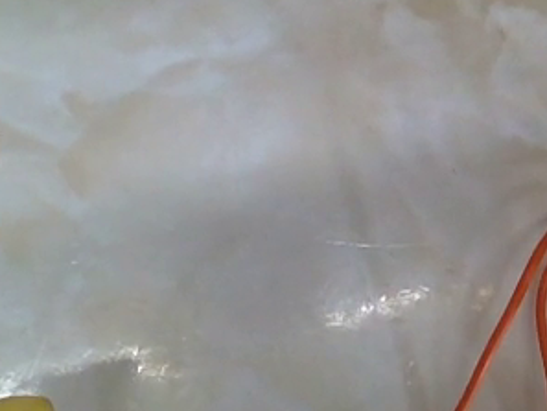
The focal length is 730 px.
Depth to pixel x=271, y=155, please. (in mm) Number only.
139
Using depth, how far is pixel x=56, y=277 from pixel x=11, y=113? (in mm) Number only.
32
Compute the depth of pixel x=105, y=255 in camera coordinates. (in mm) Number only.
135
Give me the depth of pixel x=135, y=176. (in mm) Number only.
137
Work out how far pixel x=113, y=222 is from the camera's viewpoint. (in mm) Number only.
136
